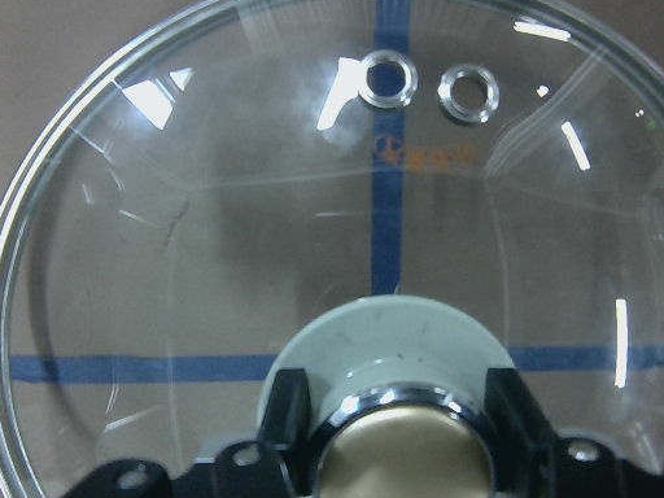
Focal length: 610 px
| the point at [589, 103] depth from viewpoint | 18 cm. |
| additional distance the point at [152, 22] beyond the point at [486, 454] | 6 cm. |
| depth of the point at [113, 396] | 21 cm. |
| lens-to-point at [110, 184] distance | 19 cm. |
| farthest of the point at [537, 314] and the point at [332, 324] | The point at [537, 314]. |
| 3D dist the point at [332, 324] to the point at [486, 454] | 5 cm. |
